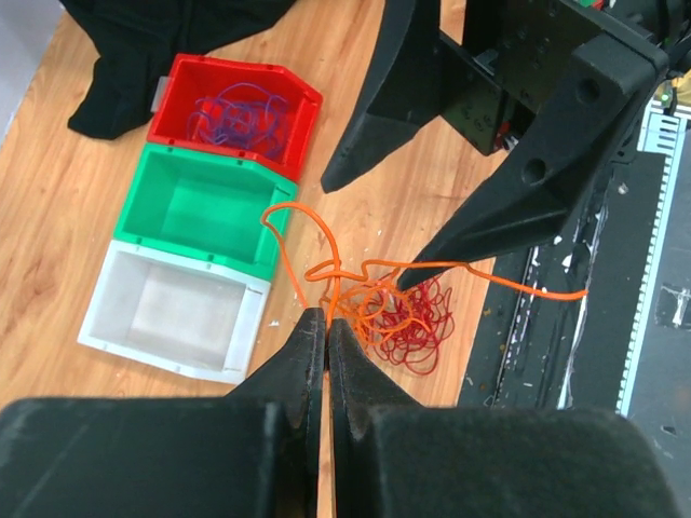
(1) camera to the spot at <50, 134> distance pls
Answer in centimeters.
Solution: 65.1 centimeters.
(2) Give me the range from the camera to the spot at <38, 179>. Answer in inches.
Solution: I'd estimate 25.1 inches.
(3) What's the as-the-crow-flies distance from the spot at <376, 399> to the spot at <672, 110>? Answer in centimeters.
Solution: Around 63.9 centimeters.
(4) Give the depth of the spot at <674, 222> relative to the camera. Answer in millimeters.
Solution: Maybe 528 millimeters.
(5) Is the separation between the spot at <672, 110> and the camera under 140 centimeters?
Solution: yep
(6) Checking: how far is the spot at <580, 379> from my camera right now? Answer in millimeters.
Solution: Roughly 504 millimeters from the viewpoint.
